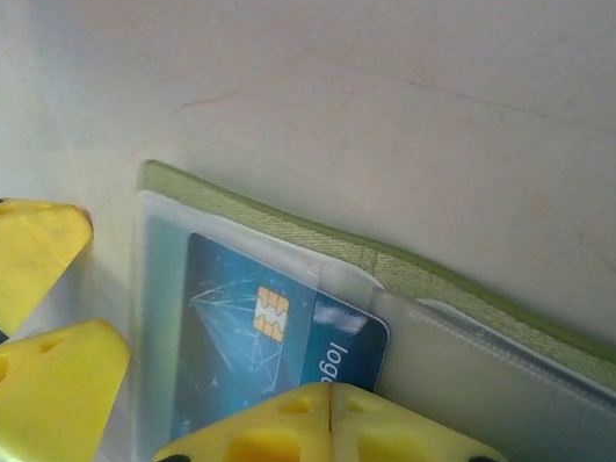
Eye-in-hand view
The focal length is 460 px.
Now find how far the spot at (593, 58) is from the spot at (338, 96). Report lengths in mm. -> 47
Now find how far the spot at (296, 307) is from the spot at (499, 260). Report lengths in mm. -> 46
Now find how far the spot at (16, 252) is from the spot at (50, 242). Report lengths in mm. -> 13
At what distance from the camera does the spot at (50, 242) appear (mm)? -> 190
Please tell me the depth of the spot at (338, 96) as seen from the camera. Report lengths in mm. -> 95
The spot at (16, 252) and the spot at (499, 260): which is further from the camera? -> spot at (16, 252)
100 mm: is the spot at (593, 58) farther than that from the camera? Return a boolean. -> false
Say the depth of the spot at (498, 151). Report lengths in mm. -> 74
